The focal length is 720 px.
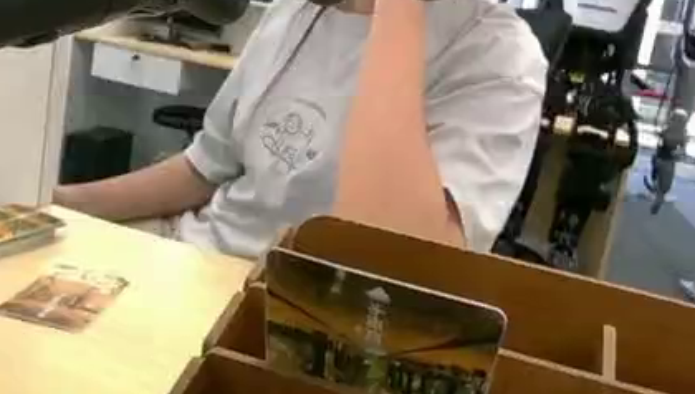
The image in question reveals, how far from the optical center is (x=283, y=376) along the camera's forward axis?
6.62 inches

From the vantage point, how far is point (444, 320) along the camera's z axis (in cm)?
14.8

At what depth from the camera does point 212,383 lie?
6.87 inches

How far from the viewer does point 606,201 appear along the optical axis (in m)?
2.07

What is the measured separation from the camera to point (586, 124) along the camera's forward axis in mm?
1953
